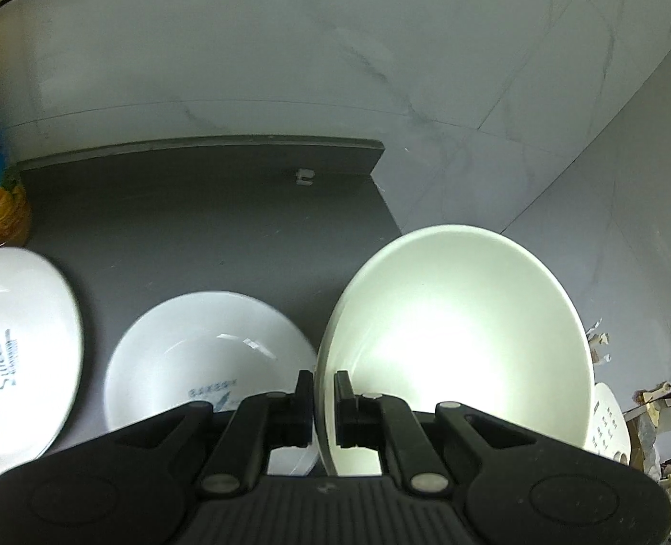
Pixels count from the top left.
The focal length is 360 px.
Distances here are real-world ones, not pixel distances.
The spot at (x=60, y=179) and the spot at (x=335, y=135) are 32 cm apart.
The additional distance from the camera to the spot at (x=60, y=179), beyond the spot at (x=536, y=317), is 11 cm.
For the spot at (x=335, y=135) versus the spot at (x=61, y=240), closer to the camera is the spot at (x=61, y=240).
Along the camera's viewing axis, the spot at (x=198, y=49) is 26 cm out.
